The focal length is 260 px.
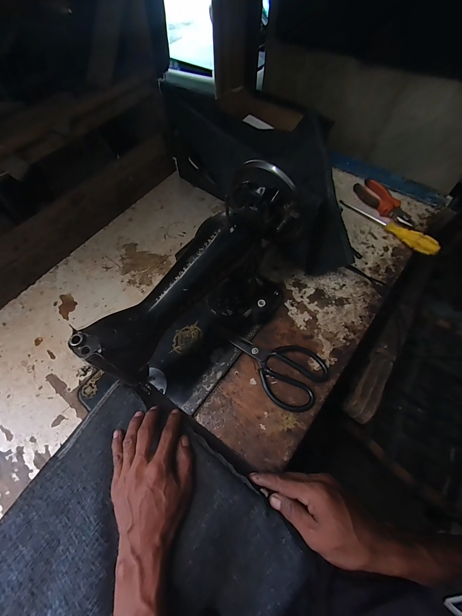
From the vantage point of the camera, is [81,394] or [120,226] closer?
[81,394]

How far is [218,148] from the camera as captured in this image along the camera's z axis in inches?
19.31

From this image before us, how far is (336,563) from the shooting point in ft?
0.907

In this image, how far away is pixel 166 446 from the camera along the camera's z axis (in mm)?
343

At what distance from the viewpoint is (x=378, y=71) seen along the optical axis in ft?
1.978

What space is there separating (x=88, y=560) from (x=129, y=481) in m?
0.106

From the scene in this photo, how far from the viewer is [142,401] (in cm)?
40.5

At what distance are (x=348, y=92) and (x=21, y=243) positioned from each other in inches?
34.57

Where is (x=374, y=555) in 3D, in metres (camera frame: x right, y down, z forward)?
(0.150, 0.260, 0.269)

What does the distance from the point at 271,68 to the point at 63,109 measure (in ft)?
1.830

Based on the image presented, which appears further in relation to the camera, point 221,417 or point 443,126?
point 443,126

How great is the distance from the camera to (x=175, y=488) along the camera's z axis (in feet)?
1.060

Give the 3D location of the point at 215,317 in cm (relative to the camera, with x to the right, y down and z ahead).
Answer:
(-2.8, 1.8, 47.7)

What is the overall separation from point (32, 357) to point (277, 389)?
428 millimetres

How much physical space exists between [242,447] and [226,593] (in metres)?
0.155

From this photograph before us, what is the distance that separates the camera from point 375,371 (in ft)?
1.681

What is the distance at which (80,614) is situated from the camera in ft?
0.956

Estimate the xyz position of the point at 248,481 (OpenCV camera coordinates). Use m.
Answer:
(0.023, 0.232, 0.343)

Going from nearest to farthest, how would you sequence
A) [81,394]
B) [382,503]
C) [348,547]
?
1. [348,547]
2. [81,394]
3. [382,503]

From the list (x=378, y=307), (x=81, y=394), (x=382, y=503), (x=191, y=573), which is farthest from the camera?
(x=382, y=503)

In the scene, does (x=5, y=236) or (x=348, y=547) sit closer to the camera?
(x=348, y=547)

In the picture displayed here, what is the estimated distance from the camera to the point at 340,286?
1.626 feet

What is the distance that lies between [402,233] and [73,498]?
0.718 m
